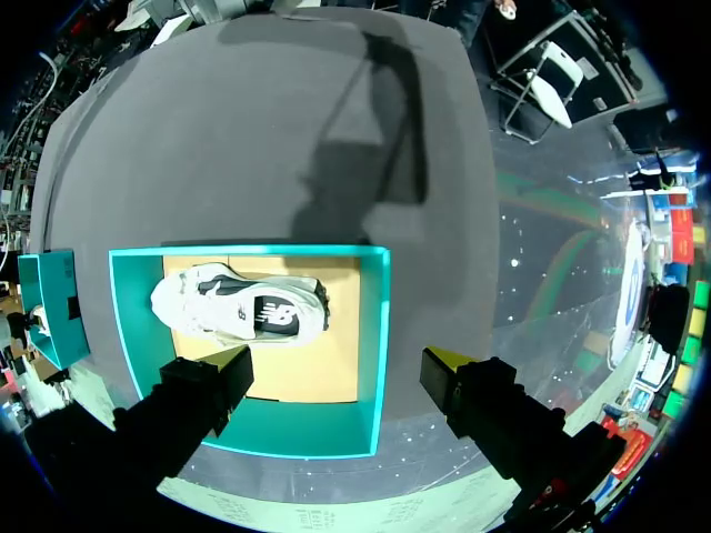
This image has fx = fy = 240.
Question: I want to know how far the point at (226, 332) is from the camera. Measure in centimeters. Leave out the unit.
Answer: 27.3

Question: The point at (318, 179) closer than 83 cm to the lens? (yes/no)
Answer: yes

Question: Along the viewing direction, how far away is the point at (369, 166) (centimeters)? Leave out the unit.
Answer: 36.3

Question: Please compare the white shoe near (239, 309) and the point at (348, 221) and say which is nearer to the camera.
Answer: white shoe near (239, 309)

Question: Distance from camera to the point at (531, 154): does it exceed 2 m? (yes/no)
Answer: no

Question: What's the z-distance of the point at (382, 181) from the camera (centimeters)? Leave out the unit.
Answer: 36.8

